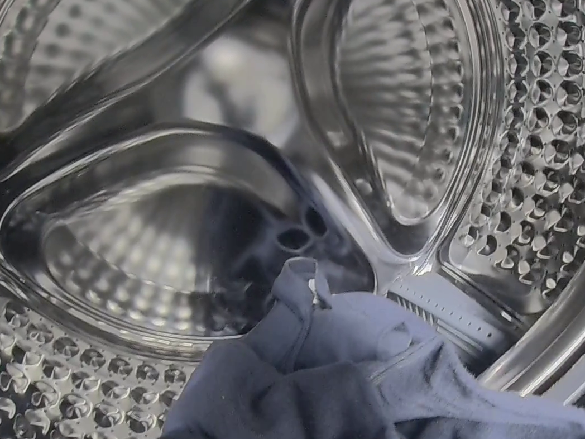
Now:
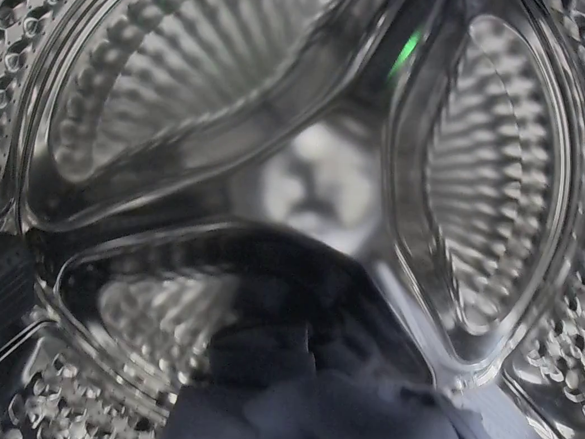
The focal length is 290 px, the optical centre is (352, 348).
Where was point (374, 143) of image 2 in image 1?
[283, 50]
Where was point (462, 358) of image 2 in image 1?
[399, 251]
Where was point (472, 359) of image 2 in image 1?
[408, 251]
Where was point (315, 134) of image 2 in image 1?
[226, 47]
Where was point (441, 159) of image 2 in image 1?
[347, 56]
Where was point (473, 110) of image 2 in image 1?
[376, 13]
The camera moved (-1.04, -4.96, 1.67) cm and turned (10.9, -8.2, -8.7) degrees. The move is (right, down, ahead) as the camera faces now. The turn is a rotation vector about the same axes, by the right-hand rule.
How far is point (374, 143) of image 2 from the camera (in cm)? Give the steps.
Match in image 1: (283, 50)
Lens distortion: too large to triangulate
Depth by eye ≈ 16.4 cm
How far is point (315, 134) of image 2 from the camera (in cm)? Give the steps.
Match in image 1: (226, 47)
Lens distortion: too large to triangulate
Depth by eye ≈ 15.2 cm
